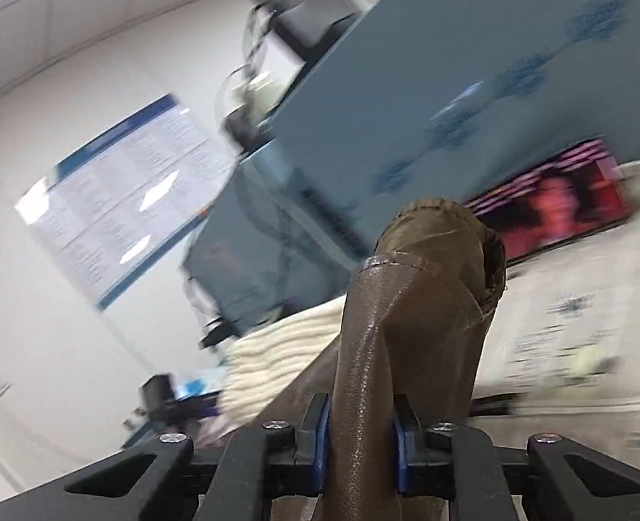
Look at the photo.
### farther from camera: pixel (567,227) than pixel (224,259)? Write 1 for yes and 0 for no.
0

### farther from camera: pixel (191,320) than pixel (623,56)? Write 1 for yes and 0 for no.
1

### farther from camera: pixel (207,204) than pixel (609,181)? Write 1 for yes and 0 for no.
1

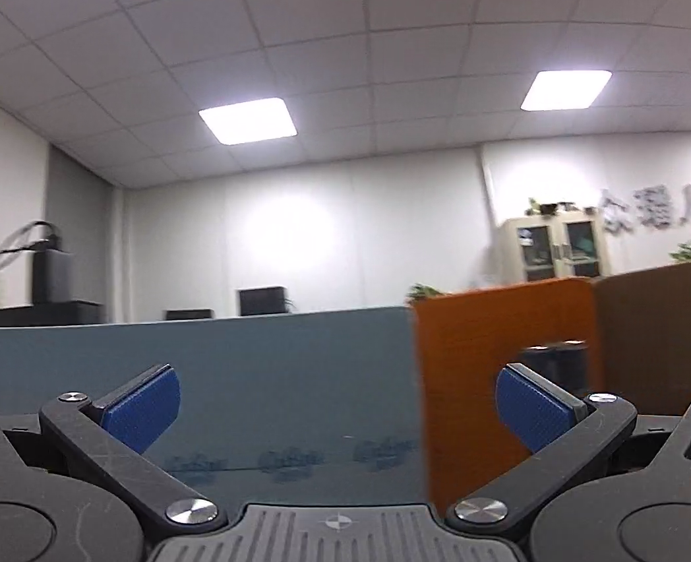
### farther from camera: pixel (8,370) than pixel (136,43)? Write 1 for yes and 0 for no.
0

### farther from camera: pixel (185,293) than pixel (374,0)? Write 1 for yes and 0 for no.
1

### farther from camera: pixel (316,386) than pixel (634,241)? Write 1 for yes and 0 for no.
0

